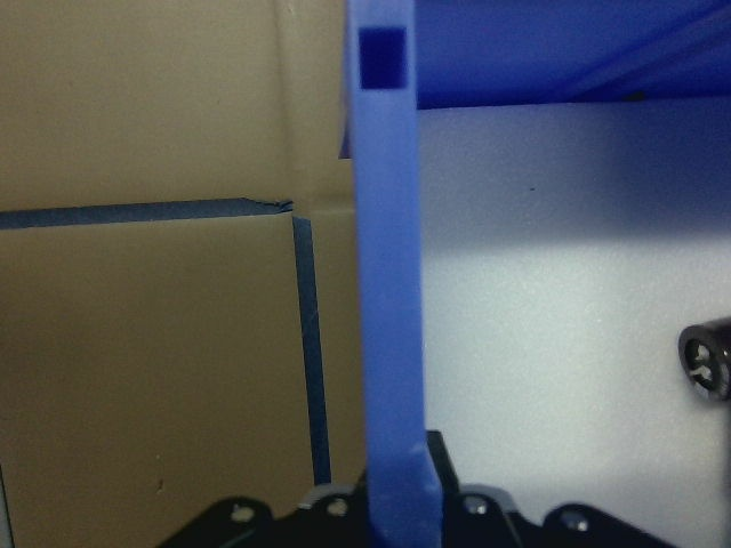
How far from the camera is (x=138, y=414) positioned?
30.5 centimetres

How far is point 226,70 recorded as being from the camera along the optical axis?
28.3 centimetres

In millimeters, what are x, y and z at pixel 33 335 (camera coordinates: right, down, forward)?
(-191, 35, 299)

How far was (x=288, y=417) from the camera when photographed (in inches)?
12.01

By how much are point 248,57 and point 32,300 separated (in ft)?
0.596

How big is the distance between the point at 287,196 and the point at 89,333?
137 millimetres

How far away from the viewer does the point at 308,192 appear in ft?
0.955

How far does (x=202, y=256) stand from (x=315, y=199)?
71mm

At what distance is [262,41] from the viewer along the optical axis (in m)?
0.281

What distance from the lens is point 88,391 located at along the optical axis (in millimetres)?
303

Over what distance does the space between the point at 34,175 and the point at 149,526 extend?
21.3cm

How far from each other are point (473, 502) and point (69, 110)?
0.287 meters

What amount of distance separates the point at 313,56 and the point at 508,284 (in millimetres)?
159

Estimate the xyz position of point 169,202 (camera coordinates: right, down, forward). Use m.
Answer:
(-0.111, -0.039, 0.291)

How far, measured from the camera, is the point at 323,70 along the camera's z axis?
28.4 centimetres

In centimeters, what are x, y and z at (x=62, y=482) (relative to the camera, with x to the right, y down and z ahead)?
(-18.1, 12.3, 31.0)

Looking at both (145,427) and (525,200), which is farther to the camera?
(145,427)

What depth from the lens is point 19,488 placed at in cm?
31.0

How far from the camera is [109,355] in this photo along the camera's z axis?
0.301 metres
